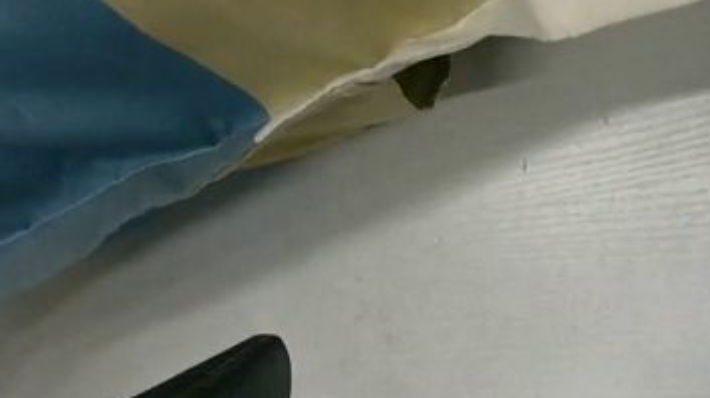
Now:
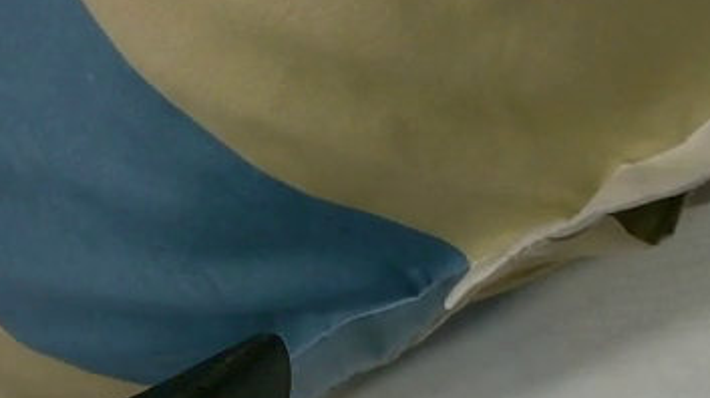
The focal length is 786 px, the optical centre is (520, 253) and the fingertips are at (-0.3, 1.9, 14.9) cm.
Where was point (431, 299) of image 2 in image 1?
[230, 146]
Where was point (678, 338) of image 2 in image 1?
[433, 209]
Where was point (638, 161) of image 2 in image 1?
[420, 37]
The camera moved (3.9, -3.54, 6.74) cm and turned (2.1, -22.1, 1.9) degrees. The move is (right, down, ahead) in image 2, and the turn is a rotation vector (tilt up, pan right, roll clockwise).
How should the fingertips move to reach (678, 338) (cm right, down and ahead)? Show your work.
Match in image 1: (433, 209)
Lens distortion: small
Corrected for the turn = (433, 209) rotated by (-2.1, 22.1, -1.9) degrees = (741, 235)
Parallax in y = 235 - 338 = -103 px
Pixels from centre = 235 - 253 = -18 px
Depth = (focal length * move down - pixels from centre * move ahead) / parallax = (786 * (-3.54) - (-18) * 6.74) / (-103) = (-2782.44 - (-121.32)) / (-103) = -2661.12 / (-103) = 25.8 cm
Right of the camera = (x - centre x) * depth / focal length = (678 - 520) * 25.8 / 786 = 5.2 cm
Down from the camera = (y - centre y) * depth / focal length = (338 - 253) * 25.8 / 786 = 2.8 cm
From the fingertips = (right, down, depth) - fingertips = (5.2, 2.8, 25.8) - (-0.3, 1.9, 14.9) = (5.5, 0.9, 10.9) cm
Would closing now pinch that exact spot? no
